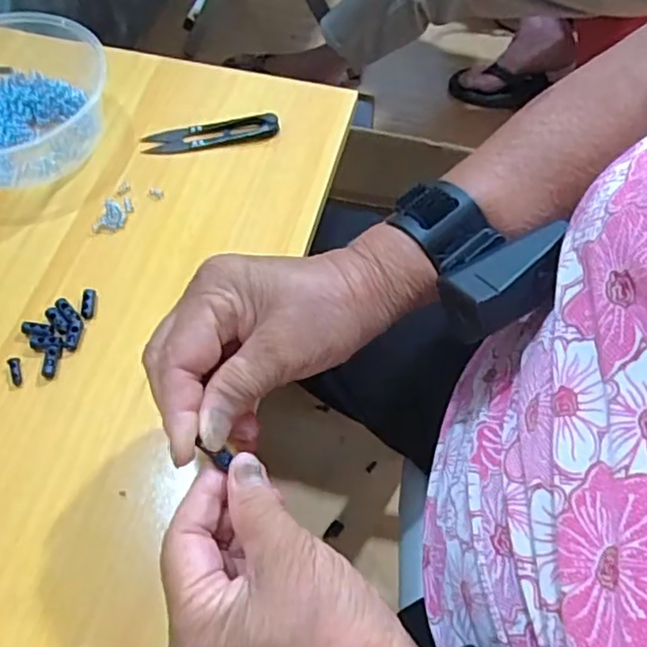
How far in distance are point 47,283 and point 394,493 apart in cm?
56.3

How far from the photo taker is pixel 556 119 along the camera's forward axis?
0.31 metres

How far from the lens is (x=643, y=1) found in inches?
34.65

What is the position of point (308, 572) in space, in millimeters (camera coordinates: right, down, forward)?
(-6, 95, 241)

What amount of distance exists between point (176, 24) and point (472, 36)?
60.1cm

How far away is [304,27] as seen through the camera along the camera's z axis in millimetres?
1349

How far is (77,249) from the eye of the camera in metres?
0.43

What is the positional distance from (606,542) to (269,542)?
0.411 ft

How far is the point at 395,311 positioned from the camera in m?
0.31

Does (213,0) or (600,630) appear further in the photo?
(213,0)

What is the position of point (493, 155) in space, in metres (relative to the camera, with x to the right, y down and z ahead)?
(0.086, -0.086, 0.322)

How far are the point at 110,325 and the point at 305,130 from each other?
21.1 centimetres

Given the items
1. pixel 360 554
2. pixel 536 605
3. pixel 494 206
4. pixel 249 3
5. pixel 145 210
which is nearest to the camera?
pixel 536 605

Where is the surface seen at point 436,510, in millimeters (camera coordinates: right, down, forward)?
(60, 100, 339)

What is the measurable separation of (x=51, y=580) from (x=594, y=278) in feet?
0.97

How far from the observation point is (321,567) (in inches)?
9.59

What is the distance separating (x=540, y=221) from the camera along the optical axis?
31.2 centimetres

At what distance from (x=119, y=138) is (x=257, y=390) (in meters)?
0.28

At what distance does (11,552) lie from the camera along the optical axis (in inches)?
13.08

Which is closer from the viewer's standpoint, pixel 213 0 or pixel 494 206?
pixel 494 206

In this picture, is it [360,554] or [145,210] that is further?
[360,554]

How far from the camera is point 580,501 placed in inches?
8.46

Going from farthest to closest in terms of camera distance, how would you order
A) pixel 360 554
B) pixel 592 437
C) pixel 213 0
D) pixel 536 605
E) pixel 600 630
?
pixel 213 0, pixel 360 554, pixel 536 605, pixel 592 437, pixel 600 630
